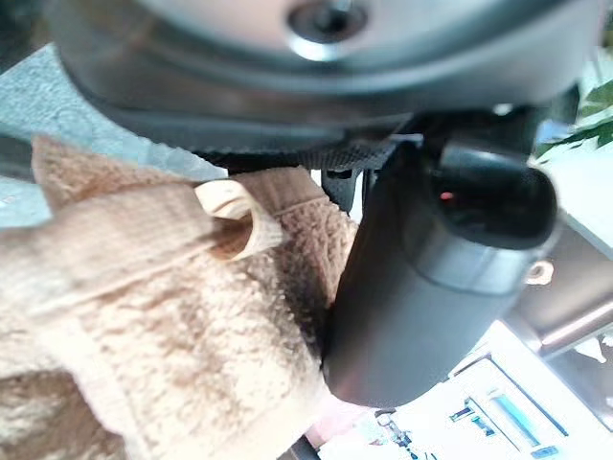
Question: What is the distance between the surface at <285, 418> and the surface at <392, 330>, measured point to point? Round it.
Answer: The Euclidean distance from the surface at <285, 418> to the surface at <392, 330> measures 4 centimetres.

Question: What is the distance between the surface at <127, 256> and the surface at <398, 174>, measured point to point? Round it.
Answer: The Euclidean distance from the surface at <127, 256> to the surface at <398, 174> measures 7 centimetres.

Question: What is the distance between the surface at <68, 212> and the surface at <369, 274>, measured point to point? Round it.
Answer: The Euclidean distance from the surface at <68, 212> to the surface at <369, 274> measures 8 centimetres.

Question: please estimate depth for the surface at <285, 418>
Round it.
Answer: The surface at <285, 418> sits 8 centimetres from the camera.

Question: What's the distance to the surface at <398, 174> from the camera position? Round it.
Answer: Looking through the camera, the surface at <398, 174> is about 6 centimetres away.

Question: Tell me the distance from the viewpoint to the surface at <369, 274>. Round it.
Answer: The range from the camera to the surface at <369, 274> is 7 centimetres.

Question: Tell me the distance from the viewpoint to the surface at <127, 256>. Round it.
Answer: The distance from the camera to the surface at <127, 256> comes out to 7 centimetres.

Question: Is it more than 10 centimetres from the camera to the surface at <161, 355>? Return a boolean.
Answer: False

